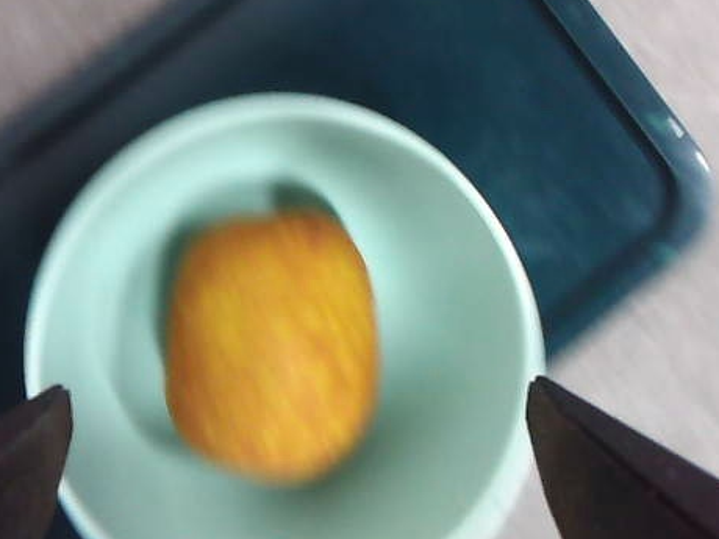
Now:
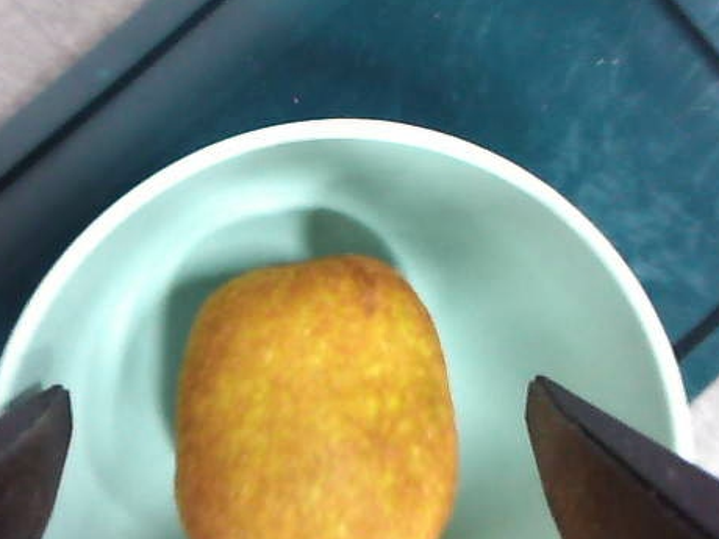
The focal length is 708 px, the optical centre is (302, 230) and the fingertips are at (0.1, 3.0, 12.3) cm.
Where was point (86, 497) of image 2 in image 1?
[93, 393]
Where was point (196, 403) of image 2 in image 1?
[184, 316]
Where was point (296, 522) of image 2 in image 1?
[257, 405]
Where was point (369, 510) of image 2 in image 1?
[313, 399]
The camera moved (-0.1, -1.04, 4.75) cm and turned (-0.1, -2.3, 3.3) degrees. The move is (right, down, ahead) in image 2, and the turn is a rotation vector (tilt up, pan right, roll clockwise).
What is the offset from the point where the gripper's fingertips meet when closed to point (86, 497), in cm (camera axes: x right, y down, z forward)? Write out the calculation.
Match in image 1: (93, 393)
Lens distortion: small
Corrected for the turn = (93, 393) rotated by (0.1, 2.3, -3.3) degrees = (133, 401)
Shift in y = 401 - 497 = -96 px
Pixels from centre = 401 - 230 = 171 px
Depth = (focal length * move down - pixels from centre * move ahead) / shift = (708 * (-1.04) - 171 * 4.75) / (-96) = (-736.32 - 812.25) / (-96) = -1548.57 / (-96) = 16.1 cm
Right of the camera = (x - centre x) * depth / focal length = (86 - 302) * 16.1 / 708 = -4.9 cm
Down from the camera = (y - centre y) * depth / focal length = (497 - 230) * 16.1 / 708 = 6.1 cm
Offset = (right, down, depth) - fingertips = (-4.9, 6.1, 16.1) - (0.1, 3.0, 12.3) = (-5.0, 3.1, 3.8) cm
Would closing now pinch that exact spot? no
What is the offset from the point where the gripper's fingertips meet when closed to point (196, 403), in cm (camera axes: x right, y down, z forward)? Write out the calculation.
Match in image 1: (184, 316)
Lens distortion: small
Corrected for the turn = (184, 316) rotated by (0.1, 2.3, -3.3) degrees = (218, 320)
Shift in y = 320 - 403 = -83 px
Pixels from centre = 320 - 230 = 90 px
Depth = (focal length * move down - pixels from centre * move ahead) / shift = (708 * (-1.04) - 90 * 4.75) / (-83) = (-736.32 - 427.5) / (-83) = -1163.82 / (-83) = 14.0 cm
Right of the camera = (x - centre x) * depth / focal length = (196 - 302) * 14.0 / 708 = -2.1 cm
Down from the camera = (y - centre y) * depth / focal length = (403 - 230) * 14.0 / 708 = 3.4 cm
Offset = (right, down, depth) - fingertips = (-2.1, 3.4, 14.0) - (0.1, 3.0, 12.3) = (-2.2, 0.4, 1.7) cm
Would closing now pinch that exact spot? maybe
